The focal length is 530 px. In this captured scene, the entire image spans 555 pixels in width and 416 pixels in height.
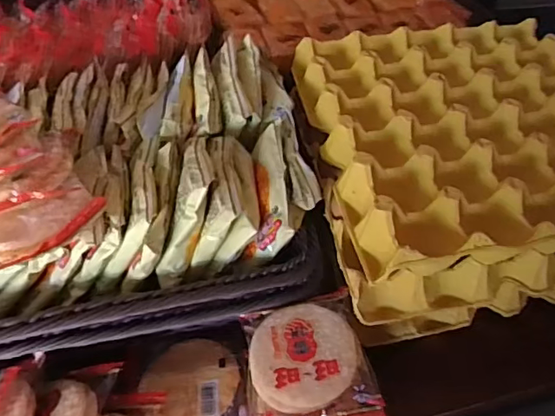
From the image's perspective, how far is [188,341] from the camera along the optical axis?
451 mm

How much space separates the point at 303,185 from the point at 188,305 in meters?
0.125

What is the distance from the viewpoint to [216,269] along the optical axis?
42.3 centimetres

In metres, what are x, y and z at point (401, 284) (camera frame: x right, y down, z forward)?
(0.092, 0.056, 0.385)

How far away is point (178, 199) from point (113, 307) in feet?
0.291

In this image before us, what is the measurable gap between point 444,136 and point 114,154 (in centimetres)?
28.5

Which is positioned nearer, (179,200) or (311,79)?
(179,200)

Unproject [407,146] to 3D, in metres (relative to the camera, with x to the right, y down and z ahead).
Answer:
(0.111, -0.052, 0.442)

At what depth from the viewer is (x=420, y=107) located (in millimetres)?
502

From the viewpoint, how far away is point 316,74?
0.505 m

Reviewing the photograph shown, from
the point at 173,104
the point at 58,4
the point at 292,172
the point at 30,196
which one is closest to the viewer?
the point at 30,196

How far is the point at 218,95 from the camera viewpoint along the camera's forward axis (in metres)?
0.487

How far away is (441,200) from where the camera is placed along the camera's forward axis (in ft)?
1.238

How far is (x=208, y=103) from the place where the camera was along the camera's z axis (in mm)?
471

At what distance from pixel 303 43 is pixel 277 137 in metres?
0.153

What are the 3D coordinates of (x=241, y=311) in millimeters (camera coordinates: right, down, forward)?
(-27, 79, 412)

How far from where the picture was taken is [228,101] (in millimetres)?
478

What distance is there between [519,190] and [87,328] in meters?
0.332

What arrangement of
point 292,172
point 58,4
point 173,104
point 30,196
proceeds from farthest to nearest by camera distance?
point 58,4 > point 173,104 > point 292,172 > point 30,196

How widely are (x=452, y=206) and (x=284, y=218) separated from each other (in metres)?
0.124

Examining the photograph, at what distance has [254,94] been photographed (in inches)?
19.02

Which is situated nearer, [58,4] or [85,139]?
[85,139]

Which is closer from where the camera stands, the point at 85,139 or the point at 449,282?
the point at 449,282
